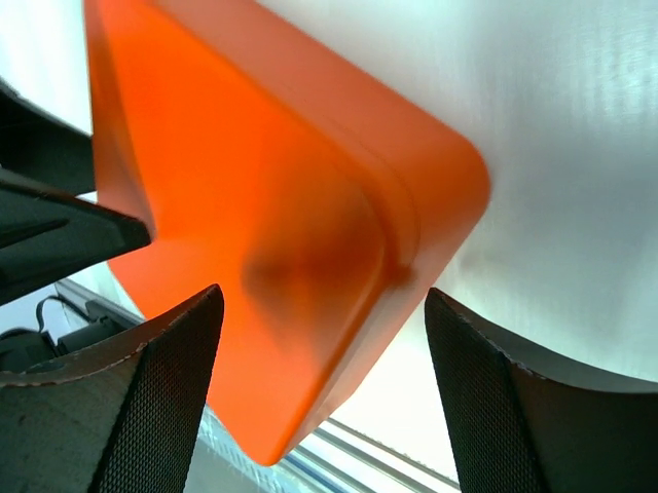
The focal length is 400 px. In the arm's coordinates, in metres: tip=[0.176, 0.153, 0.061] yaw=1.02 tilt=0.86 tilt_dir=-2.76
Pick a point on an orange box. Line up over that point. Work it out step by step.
Orange box: pixel (291, 184)
Spot straight below the gripper: (322, 294)
Offset right in the image ≈ 0.003 m
Offset up in the image ≈ 0.045 m
Image right, in the arm's axes = (cos(yaw), sin(yaw)) = (cos(1.02), sin(1.02)) = (0.523, 0.852)
Image up, in the arm's axes = (-sin(yaw), cos(yaw)) = (-0.852, 0.523)
Move = offset right · image right + offset up · image up = 0.003 · (0.523, 0.852) + 0.045 · (-0.852, 0.523) = (-0.037, 0.026) m
Target = tip + move = (0.176, 0.153) + (-0.037, 0.026) = (0.139, 0.179) m
Distance to move = √((-0.037)² + 0.026²) = 0.045 m
Lined up before moving (within 0.02 m)? 0.045 ≥ 0.02, so no
